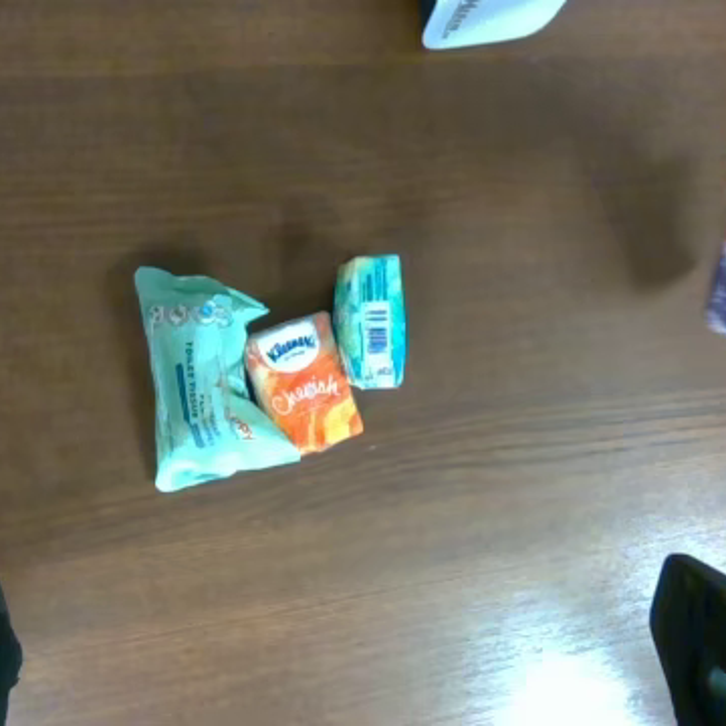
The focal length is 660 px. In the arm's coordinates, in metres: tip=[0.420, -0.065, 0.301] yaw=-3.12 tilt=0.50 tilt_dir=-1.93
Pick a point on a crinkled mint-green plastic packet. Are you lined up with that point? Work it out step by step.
Crinkled mint-green plastic packet: at (218, 436)
Where the gripper would land: (234, 427)
Error right in the image ≈ -0.008 m
Error up in the image ≈ -0.005 m
Image right, in the arm's axes = (cos(yaw), sin(yaw)) = (cos(-3.12), sin(-3.12)) = (-1.000, -0.022)
Image up, in the arm's axes = (-sin(yaw), cos(yaw)) = (0.022, -1.000)
Move = error right × image right + error up × image up = -0.008 × (-1.000, -0.022) + (-0.005) × (0.022, -1.000) = (0.008, 0.005) m
Goal = tip + move = (0.420, -0.065) + (0.008, 0.005) = (0.428, -0.060) m
Length of the move = √(0.008² + 0.005²) = 0.009 m
Lined up (within 0.02 m)? 0.009 < 0.02, so yes
